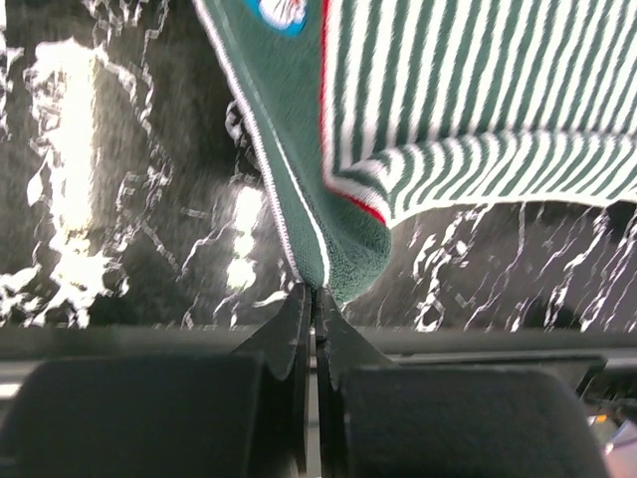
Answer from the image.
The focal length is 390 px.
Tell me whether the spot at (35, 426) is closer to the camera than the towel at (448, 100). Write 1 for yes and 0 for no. 1
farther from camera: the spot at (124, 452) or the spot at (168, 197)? I'd go with the spot at (168, 197).
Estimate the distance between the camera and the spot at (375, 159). It's about 24.6 centimetres away.
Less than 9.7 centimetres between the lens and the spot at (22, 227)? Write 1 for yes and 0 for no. 0
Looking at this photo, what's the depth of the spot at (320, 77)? Somewhere near 22.2 centimetres.
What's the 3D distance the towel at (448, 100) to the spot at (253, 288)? I'd say 18.0 centimetres.
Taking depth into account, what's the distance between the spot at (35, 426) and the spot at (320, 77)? 22.2 centimetres or so.
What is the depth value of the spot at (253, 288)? It's about 26.5 centimetres away.
